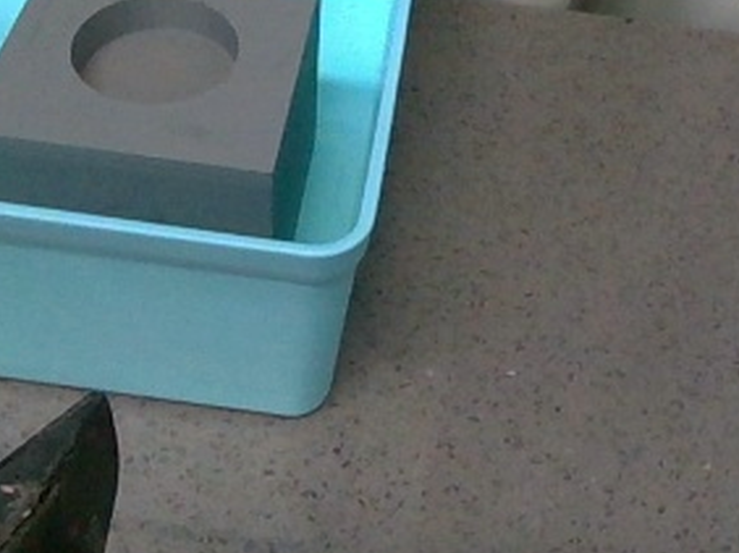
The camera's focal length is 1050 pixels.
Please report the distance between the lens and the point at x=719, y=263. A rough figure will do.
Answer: 0.39 m
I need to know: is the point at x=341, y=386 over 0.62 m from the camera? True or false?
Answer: false
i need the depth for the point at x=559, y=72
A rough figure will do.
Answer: 0.45 m
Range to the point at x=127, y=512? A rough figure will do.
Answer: 0.32 m
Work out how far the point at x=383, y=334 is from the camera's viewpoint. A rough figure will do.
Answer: 0.36 m
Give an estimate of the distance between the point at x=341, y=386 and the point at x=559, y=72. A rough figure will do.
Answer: 0.19 m
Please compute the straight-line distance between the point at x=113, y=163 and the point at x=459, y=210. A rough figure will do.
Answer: 0.15 m
